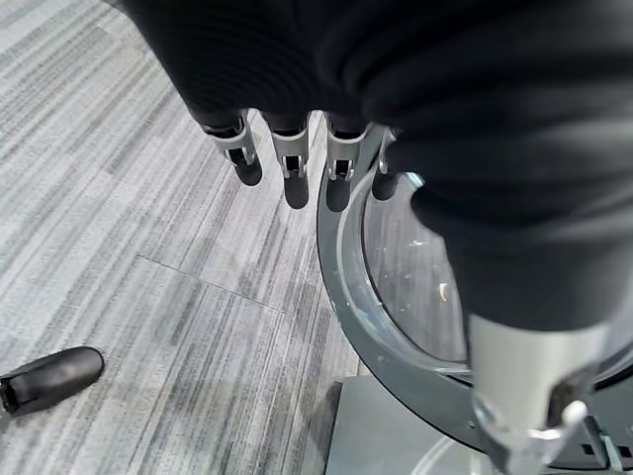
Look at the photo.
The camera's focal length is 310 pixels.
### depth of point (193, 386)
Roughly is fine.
Roughly 49 centimetres.

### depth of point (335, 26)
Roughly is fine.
Roughly 5 centimetres.

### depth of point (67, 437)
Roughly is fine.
Roughly 40 centimetres.

